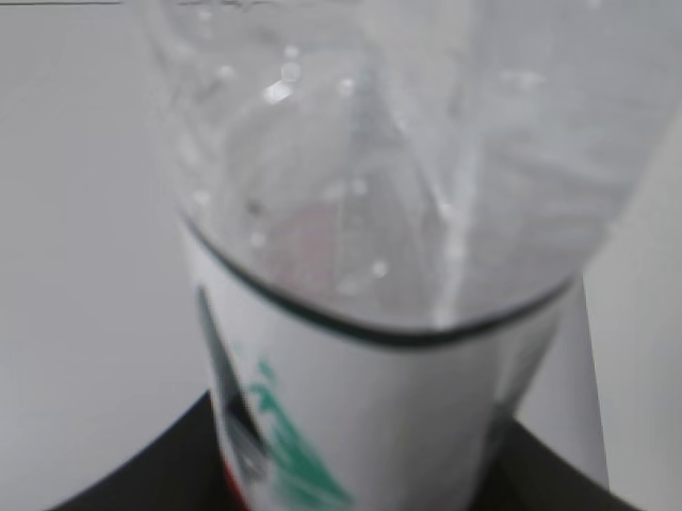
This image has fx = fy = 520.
### From the camera's point of view, is the spot at pixel <60, 417> more than 60 cm away?
no

### distance from camera to the spot at pixel <13, 102>?
roughly 37.3 cm

### how far past the spot at pixel <161, 489> is the spot at pixel <587, 259>, depth-wise
roughly 24.5 cm

### Quick one: depth of the spot at pixel <115, 410>?
roughly 32.6 cm

### I'd like the distance from the camera to the spot at pixel <70, 196>.
roughly 35.9 cm

### Find the depth of the spot at pixel <84, 323>.
roughly 33.8 cm

### If you stretched a string from the spot at pixel <115, 410> straight to the spot at pixel <70, 196>, how long would it be?
roughly 14.6 cm

